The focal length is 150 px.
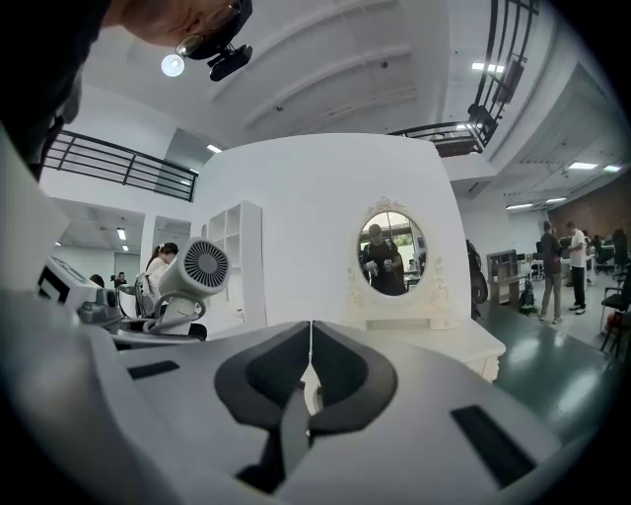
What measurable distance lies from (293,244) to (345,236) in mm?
470

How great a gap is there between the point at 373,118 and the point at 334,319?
5.602 meters

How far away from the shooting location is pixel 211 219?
1.598 metres

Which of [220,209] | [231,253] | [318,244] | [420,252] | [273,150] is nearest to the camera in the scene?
[420,252]

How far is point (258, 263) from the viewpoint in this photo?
140.9cm

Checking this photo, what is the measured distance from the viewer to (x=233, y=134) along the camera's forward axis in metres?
3.712

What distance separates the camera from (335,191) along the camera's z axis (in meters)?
1.126

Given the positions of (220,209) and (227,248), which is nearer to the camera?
(227,248)

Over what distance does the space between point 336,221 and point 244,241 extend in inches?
33.39

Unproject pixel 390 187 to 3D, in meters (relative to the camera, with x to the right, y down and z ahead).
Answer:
(0.532, -0.425, 0.934)

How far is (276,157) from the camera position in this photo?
1.516 metres

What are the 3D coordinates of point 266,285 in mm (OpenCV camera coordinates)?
(-477, 366, 1406)

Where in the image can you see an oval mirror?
(389, 253)

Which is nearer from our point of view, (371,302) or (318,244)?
(371,302)

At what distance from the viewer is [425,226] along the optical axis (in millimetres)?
813

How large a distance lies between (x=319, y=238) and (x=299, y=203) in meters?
0.388

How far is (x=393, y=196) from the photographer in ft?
3.016

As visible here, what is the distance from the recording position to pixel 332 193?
1.136m
